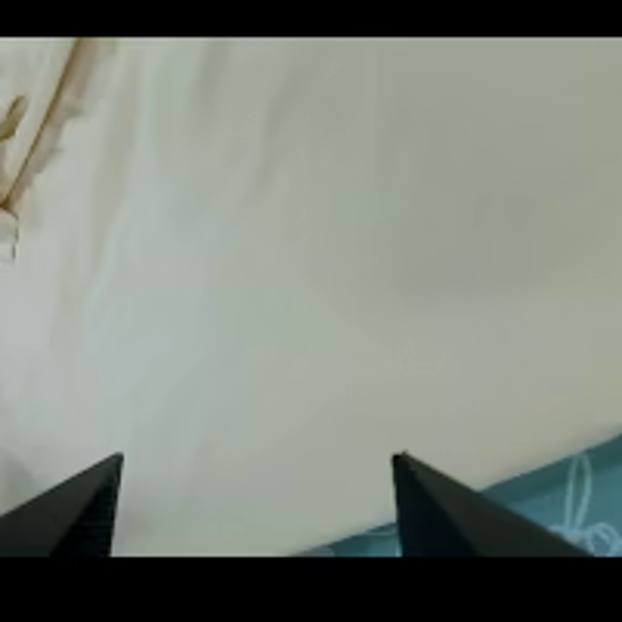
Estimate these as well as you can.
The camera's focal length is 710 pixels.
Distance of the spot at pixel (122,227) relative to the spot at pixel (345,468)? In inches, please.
7.7 inches.
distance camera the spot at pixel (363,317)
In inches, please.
11.8 inches.
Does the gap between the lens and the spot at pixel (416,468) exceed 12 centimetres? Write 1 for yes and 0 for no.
1
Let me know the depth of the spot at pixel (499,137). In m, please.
0.252 metres.
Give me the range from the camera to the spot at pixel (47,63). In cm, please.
42.4 centimetres.
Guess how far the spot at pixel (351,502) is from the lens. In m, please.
0.314 metres.
